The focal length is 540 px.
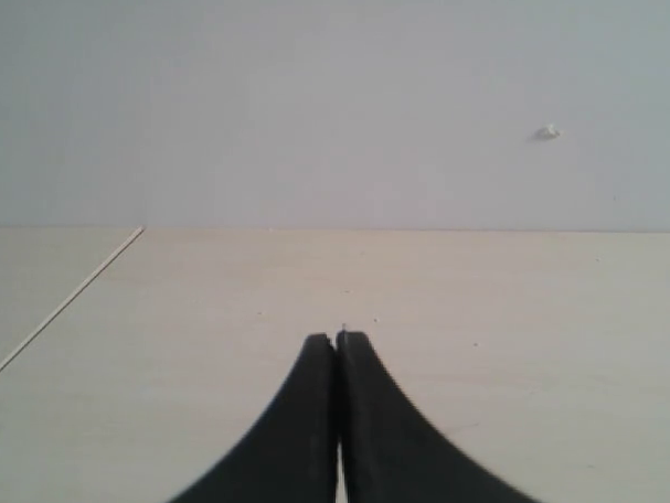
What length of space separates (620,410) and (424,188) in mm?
331

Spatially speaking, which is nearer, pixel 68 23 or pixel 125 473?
pixel 125 473

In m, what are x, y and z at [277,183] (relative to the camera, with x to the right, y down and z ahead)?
(-0.072, -0.085, 0.672)

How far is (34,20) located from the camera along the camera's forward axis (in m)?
0.59

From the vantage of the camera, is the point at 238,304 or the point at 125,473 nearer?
the point at 125,473

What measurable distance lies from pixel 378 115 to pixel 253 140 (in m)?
0.15

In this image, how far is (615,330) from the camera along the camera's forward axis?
1.608 ft

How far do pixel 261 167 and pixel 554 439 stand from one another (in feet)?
1.43

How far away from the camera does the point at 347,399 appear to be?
0.09 meters

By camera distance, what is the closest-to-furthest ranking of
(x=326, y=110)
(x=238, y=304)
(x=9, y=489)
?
(x=9, y=489) < (x=238, y=304) < (x=326, y=110)

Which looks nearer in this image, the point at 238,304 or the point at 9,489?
the point at 9,489

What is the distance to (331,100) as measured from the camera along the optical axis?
2.000 ft

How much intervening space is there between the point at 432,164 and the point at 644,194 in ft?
0.80

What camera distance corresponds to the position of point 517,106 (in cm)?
59.4

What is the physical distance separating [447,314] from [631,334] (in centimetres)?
15.6

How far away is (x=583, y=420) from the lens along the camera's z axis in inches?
15.63

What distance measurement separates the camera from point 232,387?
44.3 centimetres

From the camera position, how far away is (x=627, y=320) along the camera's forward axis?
50.3cm

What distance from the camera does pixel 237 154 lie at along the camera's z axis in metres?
0.66

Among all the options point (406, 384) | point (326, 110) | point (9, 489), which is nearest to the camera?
point (9, 489)

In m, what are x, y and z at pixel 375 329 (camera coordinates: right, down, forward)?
(0.038, 0.072, 0.506)

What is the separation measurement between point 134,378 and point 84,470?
0.09 m

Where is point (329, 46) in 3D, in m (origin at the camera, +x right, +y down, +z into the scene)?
(-0.006, -0.221, 0.578)
